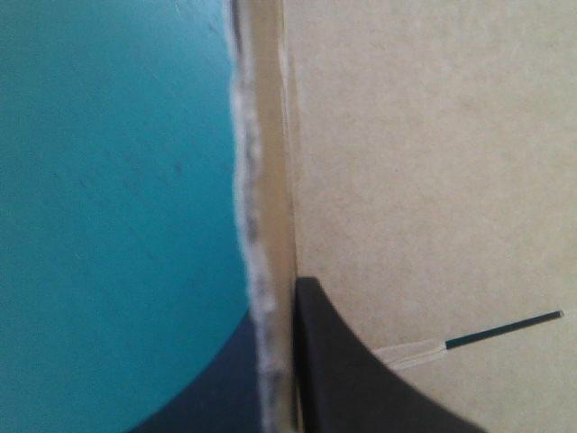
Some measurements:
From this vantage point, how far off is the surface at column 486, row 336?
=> 238 millimetres
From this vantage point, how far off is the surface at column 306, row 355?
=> 85 millimetres
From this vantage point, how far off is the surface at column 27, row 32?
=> 303 millimetres
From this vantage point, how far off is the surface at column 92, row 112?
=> 295 millimetres
